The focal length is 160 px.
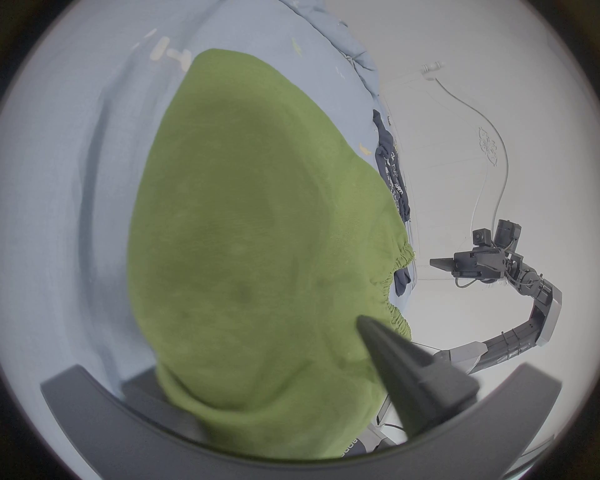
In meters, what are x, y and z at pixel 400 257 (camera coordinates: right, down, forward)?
(0.123, 0.022, 0.178)

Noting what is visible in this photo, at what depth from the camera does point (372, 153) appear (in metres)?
0.34

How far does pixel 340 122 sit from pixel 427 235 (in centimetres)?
81.0

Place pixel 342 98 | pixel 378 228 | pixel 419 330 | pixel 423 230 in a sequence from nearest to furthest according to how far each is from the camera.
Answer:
pixel 378 228, pixel 342 98, pixel 419 330, pixel 423 230

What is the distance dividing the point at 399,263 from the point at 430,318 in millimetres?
762

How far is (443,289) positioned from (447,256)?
17.5 centimetres

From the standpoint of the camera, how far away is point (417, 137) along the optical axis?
71.6 cm

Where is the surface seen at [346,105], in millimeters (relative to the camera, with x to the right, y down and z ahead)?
(94, -273, 261)

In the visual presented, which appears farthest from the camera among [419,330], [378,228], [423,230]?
[423,230]

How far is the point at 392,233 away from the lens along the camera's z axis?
0.17 meters

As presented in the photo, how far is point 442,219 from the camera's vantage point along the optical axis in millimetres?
665

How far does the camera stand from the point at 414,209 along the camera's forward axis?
2.509 feet

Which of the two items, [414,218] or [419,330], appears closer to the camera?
[419,330]

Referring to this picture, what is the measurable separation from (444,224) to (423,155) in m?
0.40

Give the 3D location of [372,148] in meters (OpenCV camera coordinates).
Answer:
(0.179, -0.229, 0.347)

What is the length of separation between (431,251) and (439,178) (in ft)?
1.29

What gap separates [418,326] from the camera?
2.058ft

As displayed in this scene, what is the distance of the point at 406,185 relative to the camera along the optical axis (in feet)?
2.58

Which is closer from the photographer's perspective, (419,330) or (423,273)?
(419,330)

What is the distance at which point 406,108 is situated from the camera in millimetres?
739

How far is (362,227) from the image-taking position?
0.14 meters

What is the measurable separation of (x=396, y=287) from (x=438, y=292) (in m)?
0.54
